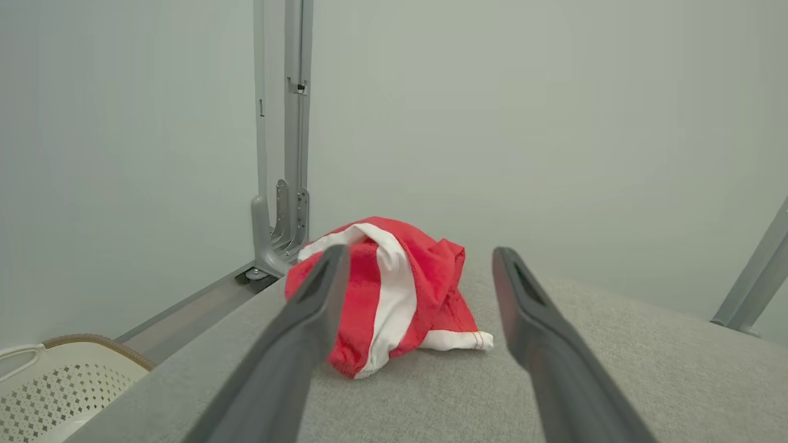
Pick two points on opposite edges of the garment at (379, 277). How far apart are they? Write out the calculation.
True span ≈ 11.2 cm
Edges: (366, 219), (398, 357)
Span in the image = √((398 - 366)² + (357 - 219)²) = 142 px
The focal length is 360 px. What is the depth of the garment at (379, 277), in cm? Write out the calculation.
Depth = focal length × true span / span in the image = 360 × 11.2 / 142 = 28.4 cm
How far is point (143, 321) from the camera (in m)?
0.655
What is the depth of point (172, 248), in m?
0.663
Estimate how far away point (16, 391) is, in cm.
49.8
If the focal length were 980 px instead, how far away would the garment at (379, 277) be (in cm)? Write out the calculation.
Depth = focal length × true span / span in the image = 980 × 11.2 / 142 = 77.3 cm
